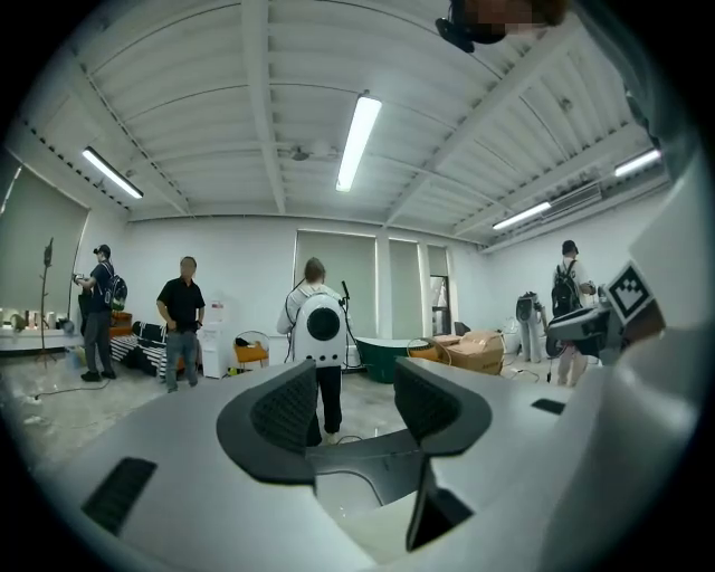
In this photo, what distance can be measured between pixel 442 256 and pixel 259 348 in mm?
4199

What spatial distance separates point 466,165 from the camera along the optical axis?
1.741 meters

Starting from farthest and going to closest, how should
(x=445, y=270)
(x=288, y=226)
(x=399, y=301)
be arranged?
(x=445, y=270), (x=399, y=301), (x=288, y=226)

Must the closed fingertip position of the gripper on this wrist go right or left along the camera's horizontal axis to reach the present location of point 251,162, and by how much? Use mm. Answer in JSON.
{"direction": "left", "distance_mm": 1296}

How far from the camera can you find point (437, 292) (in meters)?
3.767

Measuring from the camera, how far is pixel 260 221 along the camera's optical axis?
8.908 feet

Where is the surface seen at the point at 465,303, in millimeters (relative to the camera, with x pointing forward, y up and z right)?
(3519, -569, 2618)

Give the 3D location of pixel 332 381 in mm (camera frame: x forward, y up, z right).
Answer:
(1058, -713, -151)

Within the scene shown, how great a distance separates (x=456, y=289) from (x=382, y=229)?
2.187 m

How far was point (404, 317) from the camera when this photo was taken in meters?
3.241

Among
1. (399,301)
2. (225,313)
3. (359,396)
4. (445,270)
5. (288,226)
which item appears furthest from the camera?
(445,270)

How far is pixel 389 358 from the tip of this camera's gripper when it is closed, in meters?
2.414

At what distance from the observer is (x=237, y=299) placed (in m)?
2.415

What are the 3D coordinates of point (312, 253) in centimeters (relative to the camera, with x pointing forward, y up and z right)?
(297.2, 47.5, -75.6)

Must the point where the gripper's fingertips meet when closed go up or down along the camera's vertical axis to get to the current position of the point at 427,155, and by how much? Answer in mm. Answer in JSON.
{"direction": "up", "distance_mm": 1567}

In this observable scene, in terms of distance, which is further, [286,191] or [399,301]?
[399,301]

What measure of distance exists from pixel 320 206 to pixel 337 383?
8.791 ft

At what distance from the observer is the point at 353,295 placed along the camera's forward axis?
3.058 metres

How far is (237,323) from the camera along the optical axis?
92.68 inches

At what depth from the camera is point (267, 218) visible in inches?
108.60

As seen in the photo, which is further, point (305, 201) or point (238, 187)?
point (305, 201)

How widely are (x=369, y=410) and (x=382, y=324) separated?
1.616m

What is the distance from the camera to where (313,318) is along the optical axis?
0.863m

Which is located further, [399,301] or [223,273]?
[399,301]

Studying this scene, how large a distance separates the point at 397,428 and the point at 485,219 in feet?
11.896

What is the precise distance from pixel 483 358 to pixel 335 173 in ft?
10.803

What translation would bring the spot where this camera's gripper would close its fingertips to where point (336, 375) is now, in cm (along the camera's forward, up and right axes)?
(96.4, -62.2, -12.8)
